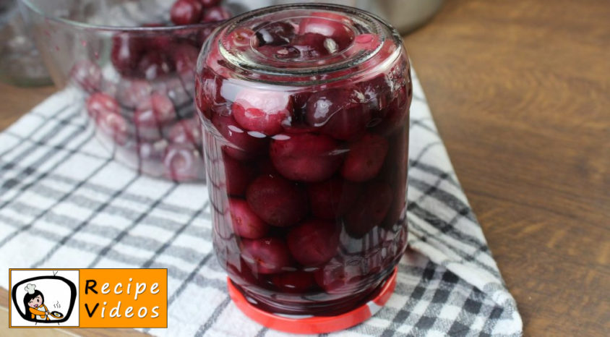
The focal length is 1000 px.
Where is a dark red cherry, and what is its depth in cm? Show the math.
Position in the image: (305, 156)
Opposite edges: (269, 152), (340, 160)
Size in the image = √((340 - 269)² + (160 - 152)²) = 71 px
Physical size ≈ 3.0 cm
Distance from the camera = focal length × physical size / size in the image = 1000 × 3.0 / 71 = 42.3 cm
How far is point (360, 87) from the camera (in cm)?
41.6
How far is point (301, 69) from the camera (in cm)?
41.4
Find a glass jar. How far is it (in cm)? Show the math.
Position in the image: (306, 154)
Opposite edges: (300, 4), (313, 314)
Size in the image = √((313 - 300)² + (314 - 4)²) = 310 px
Physical size ≈ 13.5 cm
Distance from the camera = focal length × physical size / size in the image = 1000 × 13.5 / 310 = 43.5 cm
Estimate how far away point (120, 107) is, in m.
0.569
